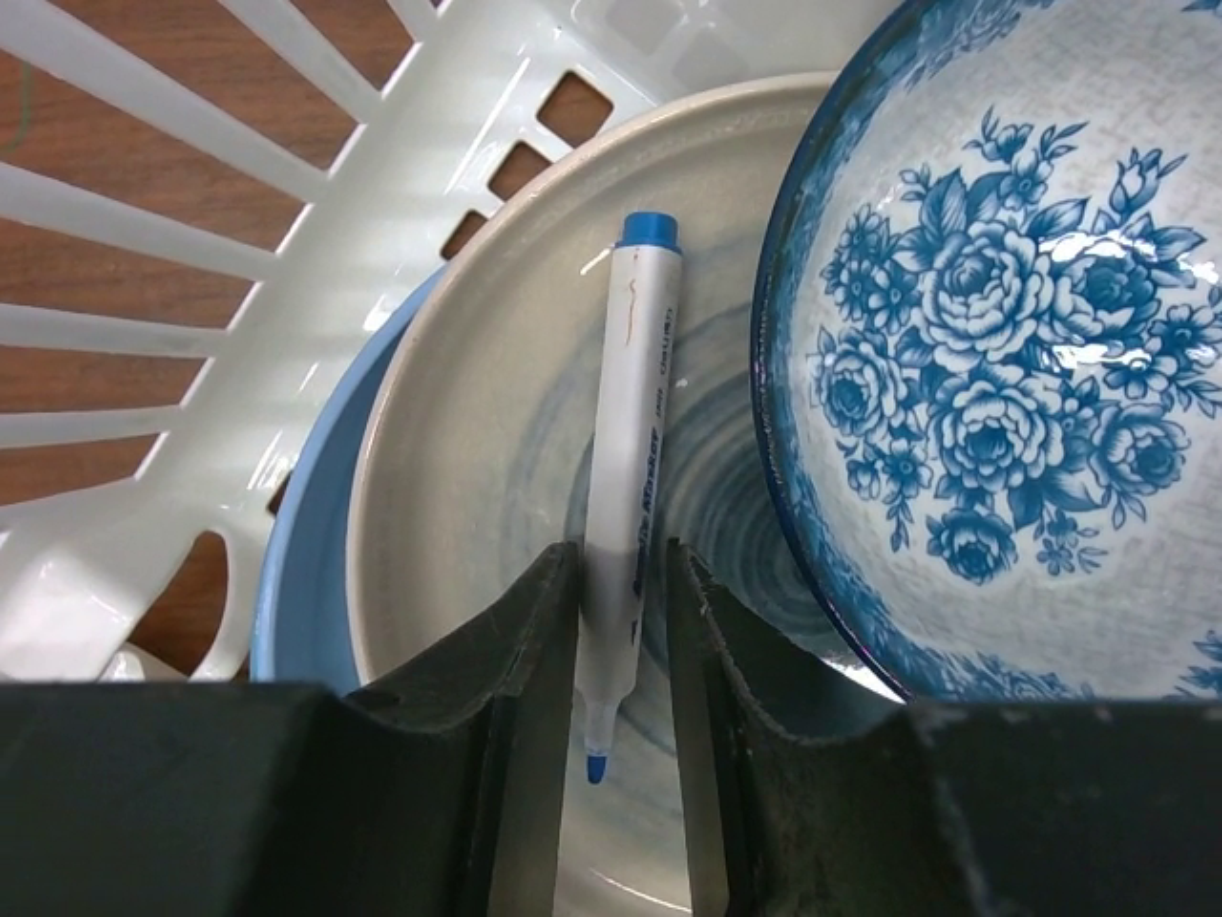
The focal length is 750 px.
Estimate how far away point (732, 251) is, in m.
0.145
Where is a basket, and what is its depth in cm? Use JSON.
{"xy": [90, 554], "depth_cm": 17.2}
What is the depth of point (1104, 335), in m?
0.143
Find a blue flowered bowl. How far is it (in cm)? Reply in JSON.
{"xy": [986, 329], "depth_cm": 14.3}
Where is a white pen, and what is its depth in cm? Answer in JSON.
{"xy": [646, 258], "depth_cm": 13.5}
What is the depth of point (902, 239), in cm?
13.4
